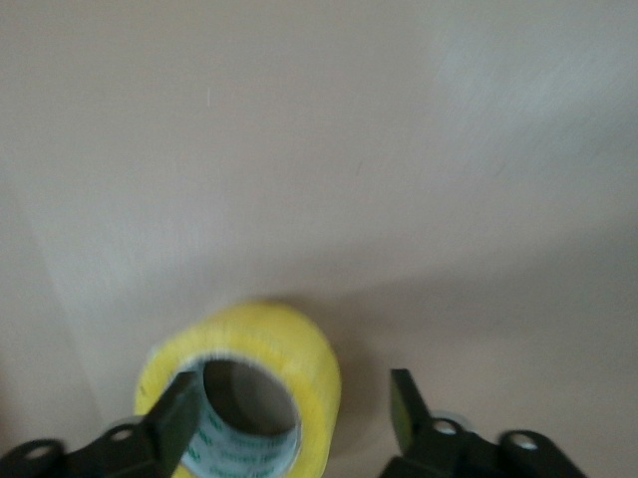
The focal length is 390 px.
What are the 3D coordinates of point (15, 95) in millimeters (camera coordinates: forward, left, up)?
(255, 204, 97)

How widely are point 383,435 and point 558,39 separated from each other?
0.242 meters

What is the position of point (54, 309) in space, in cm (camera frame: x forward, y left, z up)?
(26.6, 18.6, -4.8)

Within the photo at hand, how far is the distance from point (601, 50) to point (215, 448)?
0.297 metres

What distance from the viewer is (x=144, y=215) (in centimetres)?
24.7

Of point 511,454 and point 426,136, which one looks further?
point 426,136

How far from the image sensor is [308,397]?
175 millimetres

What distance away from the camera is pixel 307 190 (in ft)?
0.748

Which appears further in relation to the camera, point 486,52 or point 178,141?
point 178,141

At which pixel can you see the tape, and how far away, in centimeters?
(290, 353), 18.1 centimeters

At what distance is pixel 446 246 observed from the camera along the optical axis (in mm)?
218

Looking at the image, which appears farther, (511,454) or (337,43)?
(337,43)

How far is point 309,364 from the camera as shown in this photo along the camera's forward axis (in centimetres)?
18.6

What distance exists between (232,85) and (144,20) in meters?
0.071

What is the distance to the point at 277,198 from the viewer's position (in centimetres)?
23.1

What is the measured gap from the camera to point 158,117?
0.239 meters

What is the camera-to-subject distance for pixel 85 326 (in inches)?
10.32

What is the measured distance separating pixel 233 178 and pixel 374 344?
0.131m
